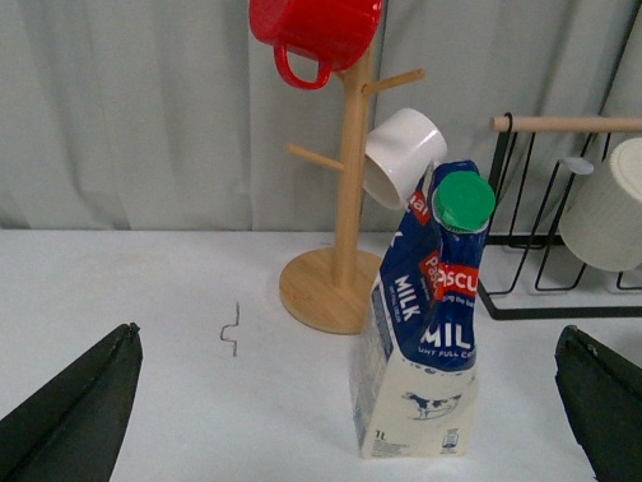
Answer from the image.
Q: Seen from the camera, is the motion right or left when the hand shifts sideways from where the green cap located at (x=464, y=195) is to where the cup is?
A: Left.
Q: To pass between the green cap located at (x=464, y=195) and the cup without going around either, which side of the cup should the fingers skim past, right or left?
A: Right.
